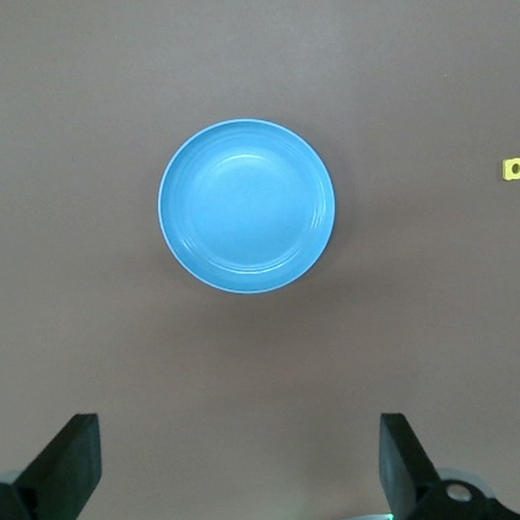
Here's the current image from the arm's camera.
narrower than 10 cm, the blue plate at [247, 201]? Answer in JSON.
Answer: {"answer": false}
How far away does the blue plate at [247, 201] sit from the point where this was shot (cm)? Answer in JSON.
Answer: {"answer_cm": 54.5}
